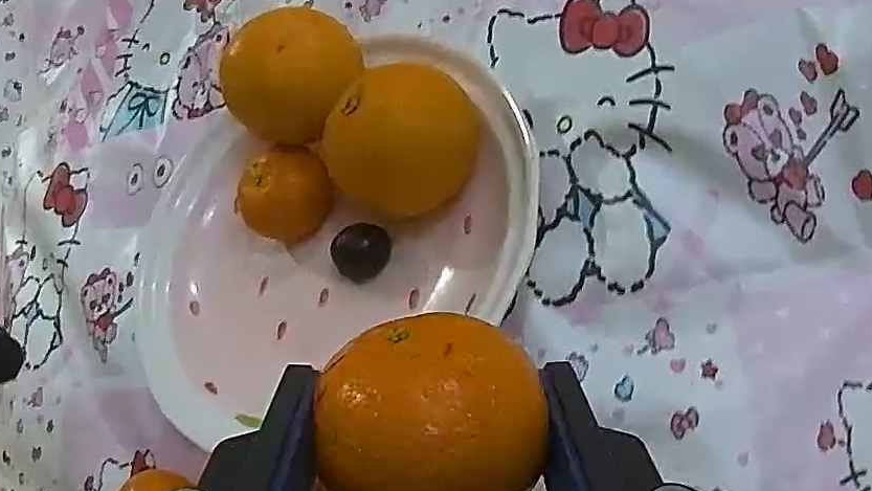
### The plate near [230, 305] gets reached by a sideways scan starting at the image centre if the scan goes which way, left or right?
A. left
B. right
A.

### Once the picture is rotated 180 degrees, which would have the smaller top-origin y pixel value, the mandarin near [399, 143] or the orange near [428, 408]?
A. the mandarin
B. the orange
B.

